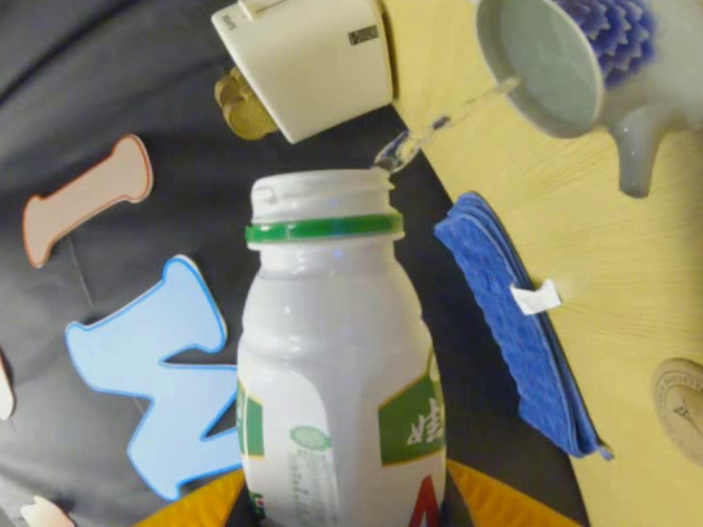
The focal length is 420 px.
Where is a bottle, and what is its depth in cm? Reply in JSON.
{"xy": [337, 369], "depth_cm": 8.9}
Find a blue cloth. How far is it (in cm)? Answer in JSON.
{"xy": [471, 232], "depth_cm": 45.1}
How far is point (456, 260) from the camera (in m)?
0.530
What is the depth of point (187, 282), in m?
0.562
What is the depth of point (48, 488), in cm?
62.1
